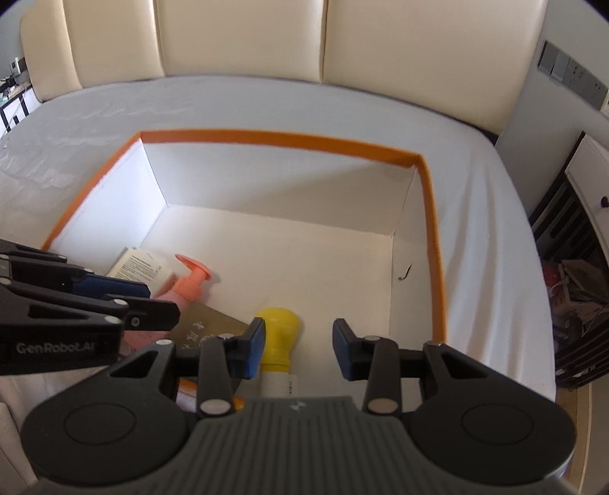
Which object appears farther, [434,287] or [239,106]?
[239,106]

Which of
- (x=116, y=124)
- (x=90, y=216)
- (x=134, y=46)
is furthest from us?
(x=134, y=46)

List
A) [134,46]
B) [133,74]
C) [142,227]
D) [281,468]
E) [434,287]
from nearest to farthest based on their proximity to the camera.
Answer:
[281,468] → [434,287] → [142,227] → [134,46] → [133,74]

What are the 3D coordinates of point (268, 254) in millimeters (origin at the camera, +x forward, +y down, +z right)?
(302, -2, -35)

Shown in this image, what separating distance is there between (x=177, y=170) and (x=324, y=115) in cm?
32.4

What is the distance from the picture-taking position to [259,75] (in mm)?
614

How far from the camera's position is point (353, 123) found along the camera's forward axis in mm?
485

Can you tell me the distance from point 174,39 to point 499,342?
36.70 inches

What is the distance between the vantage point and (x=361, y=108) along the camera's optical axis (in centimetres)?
52.8

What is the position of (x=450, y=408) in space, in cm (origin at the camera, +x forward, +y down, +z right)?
(5.2, 3.5, 3.4)

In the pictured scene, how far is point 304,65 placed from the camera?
0.56m

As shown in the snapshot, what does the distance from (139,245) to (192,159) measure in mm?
123

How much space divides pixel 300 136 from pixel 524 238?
0.36m

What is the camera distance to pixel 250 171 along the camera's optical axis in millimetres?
281

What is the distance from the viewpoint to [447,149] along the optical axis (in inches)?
18.00

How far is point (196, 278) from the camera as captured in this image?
0.829ft

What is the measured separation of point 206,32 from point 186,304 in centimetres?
69.4

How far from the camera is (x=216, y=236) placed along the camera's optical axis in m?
0.32

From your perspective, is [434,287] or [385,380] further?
[434,287]

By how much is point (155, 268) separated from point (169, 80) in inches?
27.24

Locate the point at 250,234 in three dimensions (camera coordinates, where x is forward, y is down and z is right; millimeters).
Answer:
(318, -25, -58)

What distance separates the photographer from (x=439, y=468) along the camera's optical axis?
0.117ft
